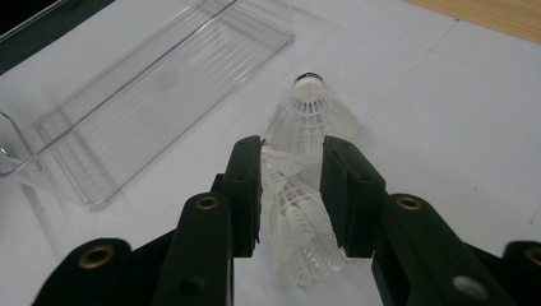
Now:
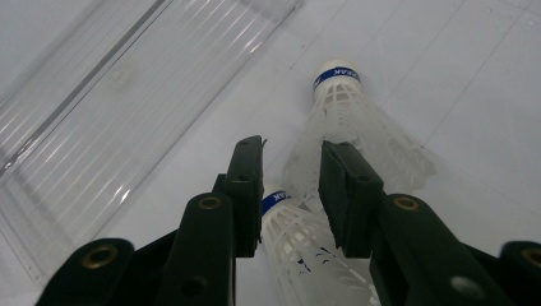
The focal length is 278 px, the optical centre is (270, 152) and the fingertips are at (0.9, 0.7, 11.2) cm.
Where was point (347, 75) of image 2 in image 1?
[314, 77]
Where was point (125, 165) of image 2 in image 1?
[160, 132]
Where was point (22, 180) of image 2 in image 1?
[79, 137]
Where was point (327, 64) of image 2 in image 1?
[303, 71]
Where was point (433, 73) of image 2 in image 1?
[373, 84]
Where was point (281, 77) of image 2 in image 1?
[275, 84]
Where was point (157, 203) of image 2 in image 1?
[182, 158]
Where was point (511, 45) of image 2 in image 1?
[422, 70]
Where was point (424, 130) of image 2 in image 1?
[365, 117]
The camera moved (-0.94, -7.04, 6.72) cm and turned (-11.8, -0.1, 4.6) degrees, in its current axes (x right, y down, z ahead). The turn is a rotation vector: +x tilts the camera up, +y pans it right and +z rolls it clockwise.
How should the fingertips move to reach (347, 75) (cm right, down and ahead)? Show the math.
In image 1: (314, 77)
Lens distortion: small
Corrected for the turn = (314, 77) rotated by (11.8, 0.1, -4.6) degrees = (309, 7)
Parallax in y = 7 − 75 = -68 px
Pixels from centre = 7 − 152 = -145 px
Depth = (focal length × move down − pixels from centre × move ahead) ÷ parallax = (278 × (-7.04) − (-145) × 6.72) ÷ (-68) = (-1957.12 − (-974.4)) ÷ (-68) = -982.72 ÷ (-68) = 14.5 cm
Right of the camera = (x − centre x) × depth ÷ focal length = (347 − 270) × 14.5 ÷ 278 = 4.0 cm
Down from the camera = (y − centre y) × depth ÷ focal length = (75 − 152) × 14.5 ÷ 278 = -4.0 cm
From the fingertips = (right, down, depth) − fingertips = (4.0, -4.0, 14.5) − (0.9, 0.7, 11.2) = (3.1, -4.7, 3.3) cm
Would closing now pinch that exact spot? no
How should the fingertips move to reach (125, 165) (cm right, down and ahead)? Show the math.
In image 1: (160, 132)
Lens distortion: small
Corrected for the turn = (160, 132) rotated by (11.8, 0.1, -4.6) degrees = (153, 82)
Parallax in y = 82 − 165 = -83 px
Pixels from centre = 82 − 152 = -70 px
Depth = (focal length × move down − pixels from centre × move ahead) ÷ parallax = (278 × (-7.04) − (-70) × 6.72) ÷ (-83) = (-1957.12 − (-470.4)) ÷ (-83) = -1486.72 ÷ (-83) = 17.9 cm
Right of the camera = (x − centre x) × depth ÷ focal length = (125 − 270) × 17.9 ÷ 278 = -9.3 cm
Down from the camera = (y − centre y) × depth ÷ focal length = (165 − 152) × 17.9 ÷ 278 = 0.8 cm
From the fingertips = (right, down, depth) − fingertips = (-9.3, 0.8, 17.9) − (0.9, 0.7, 11.2) = (-10.2, 0.1, 6.7) cm
Would closing now pinch that exact spot? no
